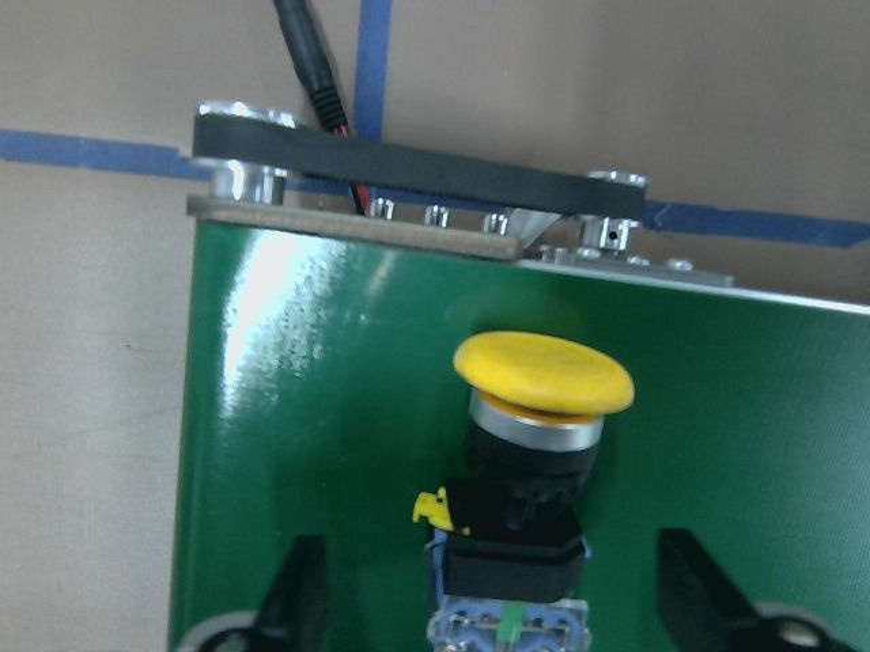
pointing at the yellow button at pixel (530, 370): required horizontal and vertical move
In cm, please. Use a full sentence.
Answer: To point right at the yellow button at pixel (530, 370), I need to shift 0.8 cm right and 5.1 cm up.
